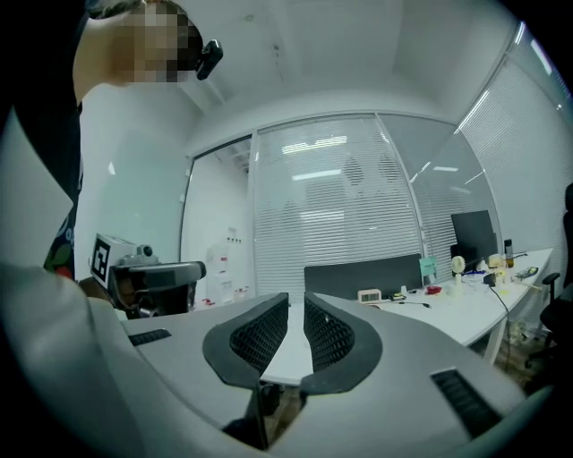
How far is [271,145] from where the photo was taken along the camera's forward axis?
1195mm

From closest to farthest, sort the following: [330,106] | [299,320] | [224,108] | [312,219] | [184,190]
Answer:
1. [299,320]
2. [312,219]
3. [330,106]
4. [184,190]
5. [224,108]

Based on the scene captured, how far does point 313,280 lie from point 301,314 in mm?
223

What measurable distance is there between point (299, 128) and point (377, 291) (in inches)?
59.72

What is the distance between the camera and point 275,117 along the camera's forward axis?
4.052 ft

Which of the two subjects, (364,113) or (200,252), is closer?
(364,113)

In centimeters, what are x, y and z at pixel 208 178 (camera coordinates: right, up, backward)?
(-106.0, 63.6, -152.4)

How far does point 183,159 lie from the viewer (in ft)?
4.31

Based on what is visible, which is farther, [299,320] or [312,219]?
[312,219]

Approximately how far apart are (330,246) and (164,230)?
153.8 cm

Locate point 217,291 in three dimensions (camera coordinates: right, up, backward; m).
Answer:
(-0.995, -0.861, -1.600)

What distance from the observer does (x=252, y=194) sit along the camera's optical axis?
108.0cm

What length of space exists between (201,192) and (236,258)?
102.2 cm

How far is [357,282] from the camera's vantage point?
74.6 cm

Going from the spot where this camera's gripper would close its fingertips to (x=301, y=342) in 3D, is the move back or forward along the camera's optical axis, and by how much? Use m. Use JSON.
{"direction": "forward", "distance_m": 0.304}

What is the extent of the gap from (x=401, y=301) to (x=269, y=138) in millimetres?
1699

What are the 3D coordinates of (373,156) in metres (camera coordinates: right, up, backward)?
(0.696, 0.594, -0.950)

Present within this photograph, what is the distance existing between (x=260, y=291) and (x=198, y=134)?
226.8cm

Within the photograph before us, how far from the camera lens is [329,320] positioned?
0.07 metres

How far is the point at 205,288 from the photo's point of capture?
1.54 meters

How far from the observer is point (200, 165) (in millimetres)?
1465

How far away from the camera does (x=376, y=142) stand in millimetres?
968

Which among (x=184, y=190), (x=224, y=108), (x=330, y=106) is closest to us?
(x=330, y=106)

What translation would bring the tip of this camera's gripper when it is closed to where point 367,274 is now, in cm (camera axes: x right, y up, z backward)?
(48.0, -23.3, -63.5)

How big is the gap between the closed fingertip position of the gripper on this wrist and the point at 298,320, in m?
0.63

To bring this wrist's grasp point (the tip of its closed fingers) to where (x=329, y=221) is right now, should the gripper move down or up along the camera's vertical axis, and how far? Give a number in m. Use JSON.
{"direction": "up", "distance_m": 0.098}

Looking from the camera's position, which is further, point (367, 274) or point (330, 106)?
point (330, 106)
